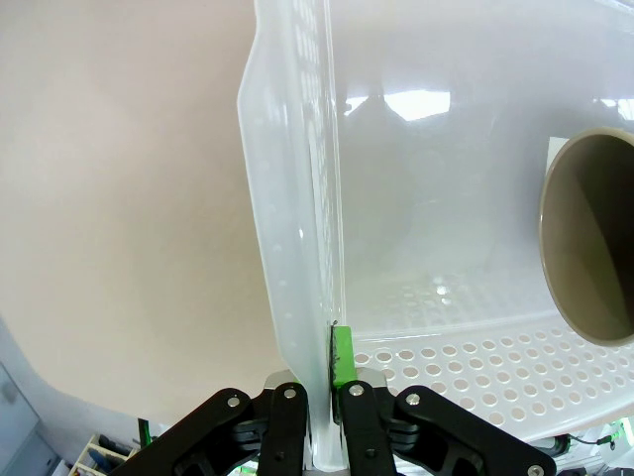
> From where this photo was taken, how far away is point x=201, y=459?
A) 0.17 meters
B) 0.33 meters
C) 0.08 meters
C) 0.08 meters
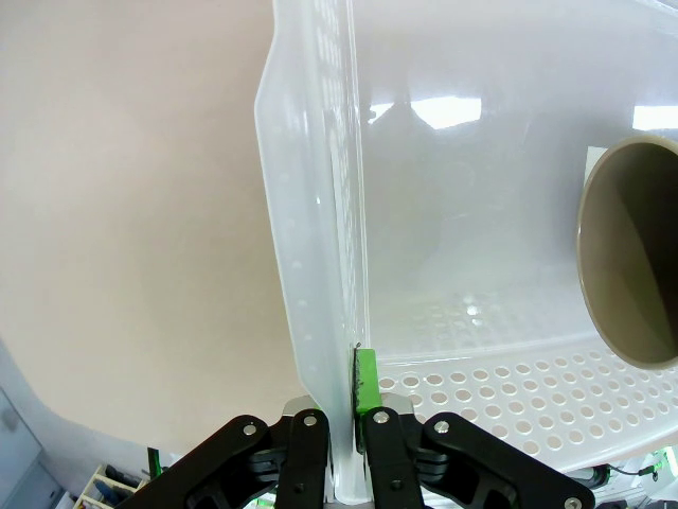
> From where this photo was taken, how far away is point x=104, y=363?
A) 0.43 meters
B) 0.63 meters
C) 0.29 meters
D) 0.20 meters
C) 0.29 meters
